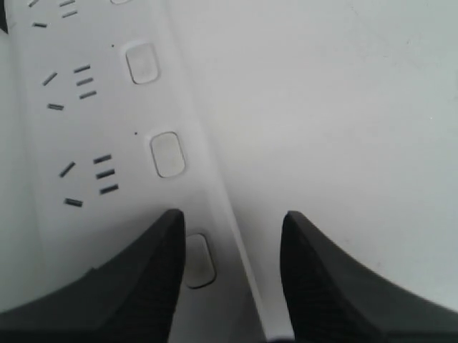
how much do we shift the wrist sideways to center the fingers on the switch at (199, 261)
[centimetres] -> left by 1.2 cm
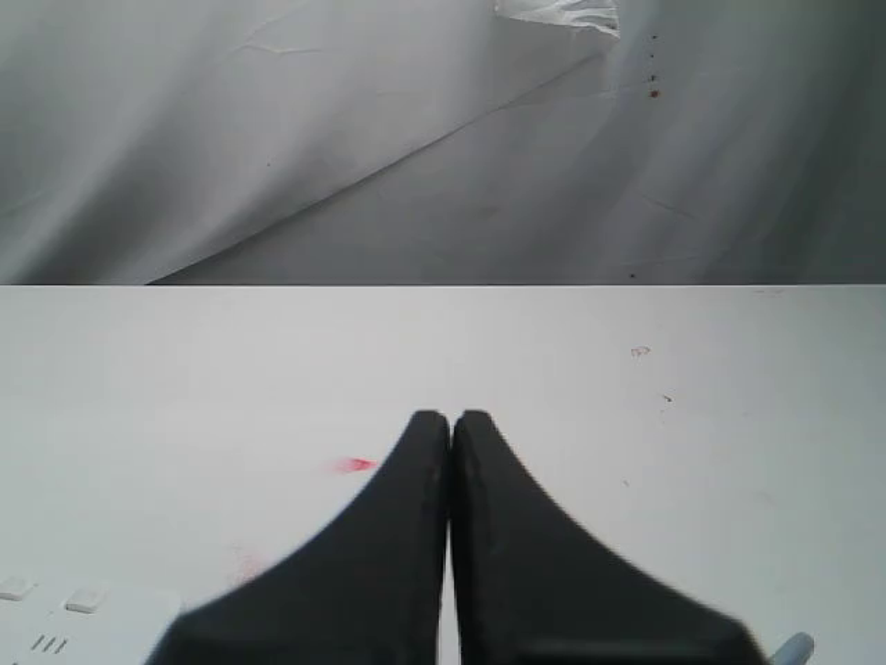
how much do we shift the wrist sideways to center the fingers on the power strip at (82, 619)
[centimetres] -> left by 16.0 cm
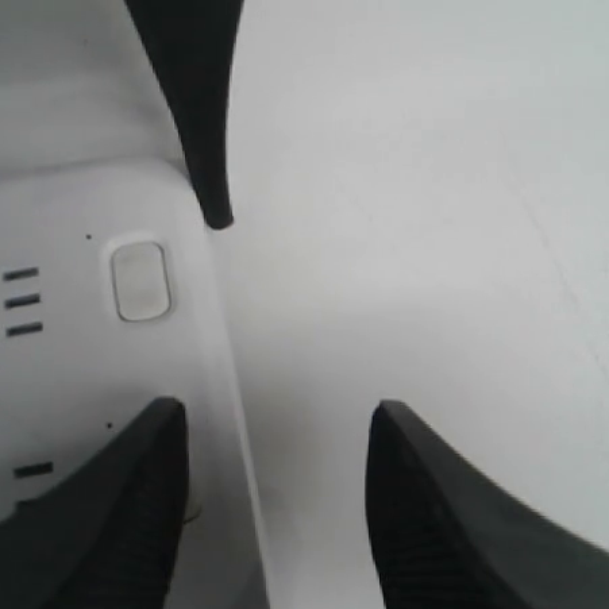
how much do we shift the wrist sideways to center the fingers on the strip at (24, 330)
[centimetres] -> left by 5.1 cm
